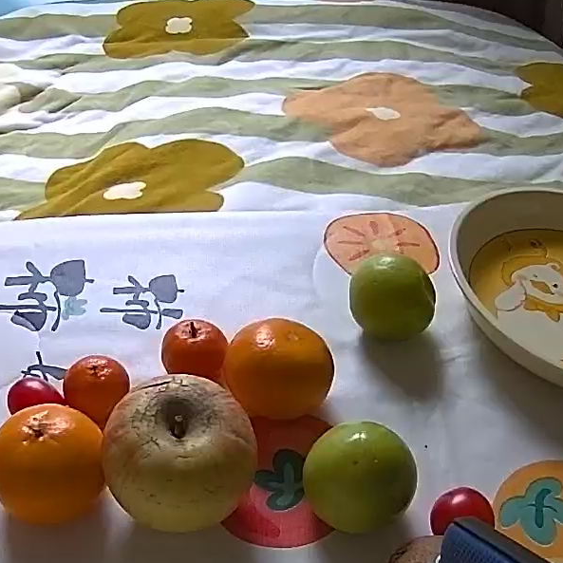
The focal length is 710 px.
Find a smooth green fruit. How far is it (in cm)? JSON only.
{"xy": [360, 468], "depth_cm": 31.3}
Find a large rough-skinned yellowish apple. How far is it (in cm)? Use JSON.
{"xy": [180, 451], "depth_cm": 30.4}
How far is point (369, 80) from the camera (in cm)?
106.4
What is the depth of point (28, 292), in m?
0.47
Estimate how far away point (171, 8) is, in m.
1.25
